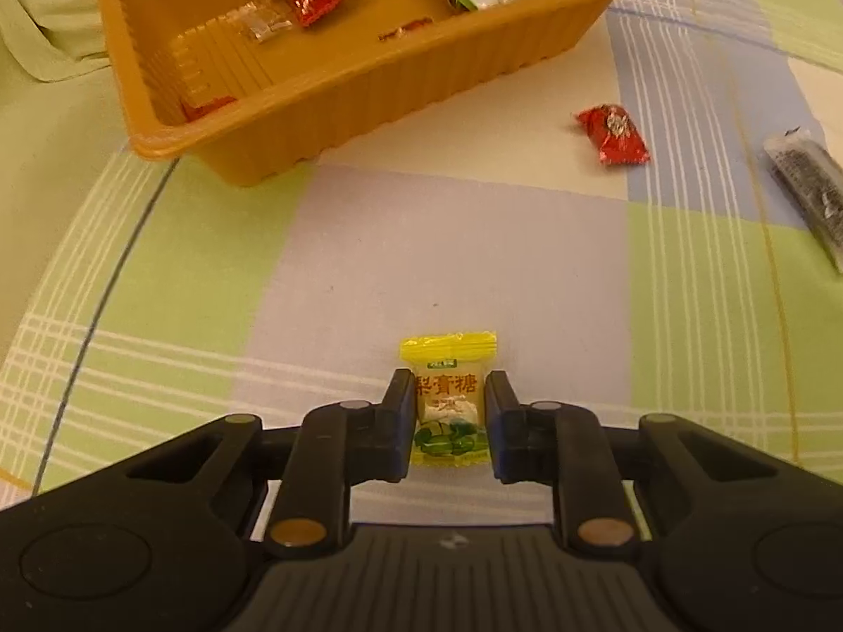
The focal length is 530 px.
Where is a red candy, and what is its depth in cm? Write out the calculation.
Location: (613, 134)
Endpoints: (595, 106), (631, 166)
Size in pixels = √((631 - 595)² + (166 - 106)²) = 70 px
Actual size ≈ 3.4 cm
Distance = focal length · actual size / size in pixels = 530 · 3.4 / 70 = 25.7 cm
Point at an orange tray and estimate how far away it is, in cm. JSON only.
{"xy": [354, 105], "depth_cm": 21.8}
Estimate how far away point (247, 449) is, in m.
0.08
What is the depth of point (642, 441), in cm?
9.0
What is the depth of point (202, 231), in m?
0.21
